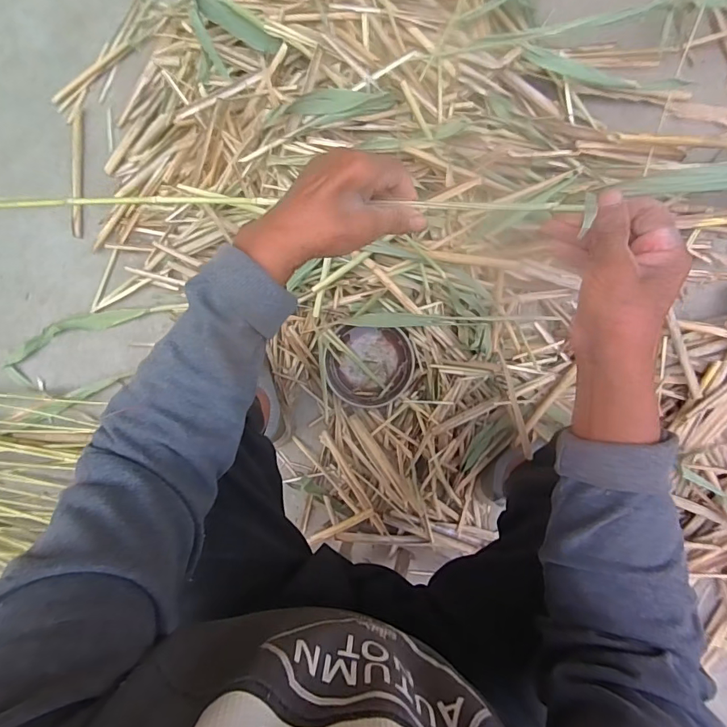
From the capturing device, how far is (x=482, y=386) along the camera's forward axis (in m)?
0.83

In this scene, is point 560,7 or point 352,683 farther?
point 560,7

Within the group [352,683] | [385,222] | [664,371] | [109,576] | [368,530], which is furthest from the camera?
[368,530]

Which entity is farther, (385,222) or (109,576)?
(385,222)

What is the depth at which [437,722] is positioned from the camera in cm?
27.4

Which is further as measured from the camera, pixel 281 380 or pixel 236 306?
pixel 281 380

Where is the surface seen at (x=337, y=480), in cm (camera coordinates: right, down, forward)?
(-5.1, 23.1, 87.7)

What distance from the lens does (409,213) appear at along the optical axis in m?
0.38

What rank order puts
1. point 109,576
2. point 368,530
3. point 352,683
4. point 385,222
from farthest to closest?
point 368,530 > point 385,222 > point 352,683 > point 109,576

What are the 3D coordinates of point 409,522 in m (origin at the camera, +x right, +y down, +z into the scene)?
(0.089, 0.305, 0.850)

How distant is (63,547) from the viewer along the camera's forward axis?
0.25 m

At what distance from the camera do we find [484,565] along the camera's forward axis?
476mm

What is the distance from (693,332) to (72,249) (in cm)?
119.7

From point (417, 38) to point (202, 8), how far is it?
1.096ft

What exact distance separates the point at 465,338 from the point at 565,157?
0.34 meters

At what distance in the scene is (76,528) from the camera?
0.875ft

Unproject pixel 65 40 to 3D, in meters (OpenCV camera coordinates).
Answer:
(-0.577, -0.625, 0.860)

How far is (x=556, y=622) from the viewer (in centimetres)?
35.6

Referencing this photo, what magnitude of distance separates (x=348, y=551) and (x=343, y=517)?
0.06 meters

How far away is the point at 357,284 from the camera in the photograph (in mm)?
792

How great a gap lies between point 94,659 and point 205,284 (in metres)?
0.23

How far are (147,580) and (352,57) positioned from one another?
736mm

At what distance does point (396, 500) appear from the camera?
33.25 inches
